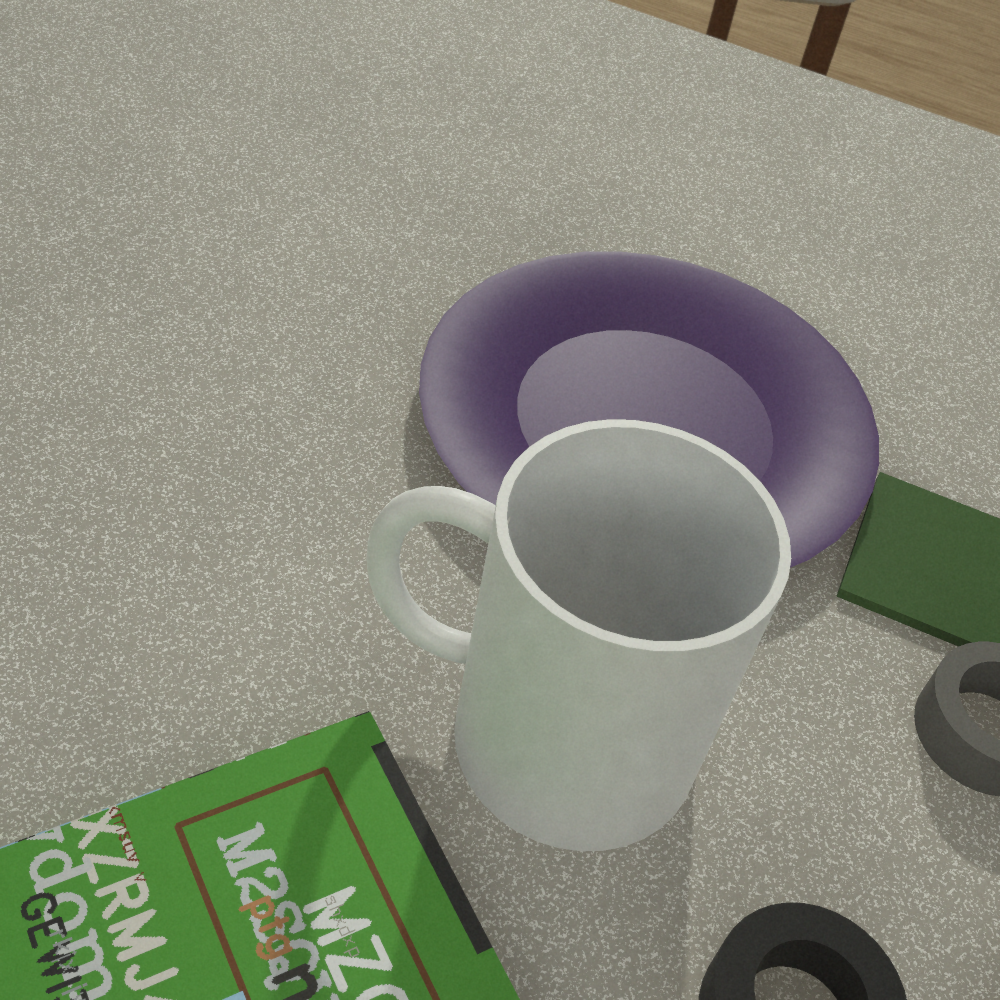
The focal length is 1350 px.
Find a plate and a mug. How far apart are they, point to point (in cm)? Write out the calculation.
Plate: at (653, 368), depth ≈ 54.9 cm
Mug: at (619, 563), depth ≈ 42.3 cm
Offset in the image plane ≈ 7.8 cm
Depth offset = 54.9 − 42.3 = 12.6 cm
Distance = √(offset in the image plane² + depth offset²) = √(7.8² + 12.6²) = 14.8 cm
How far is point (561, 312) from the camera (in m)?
0.557
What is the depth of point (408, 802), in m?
0.398
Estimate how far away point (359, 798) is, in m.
0.397
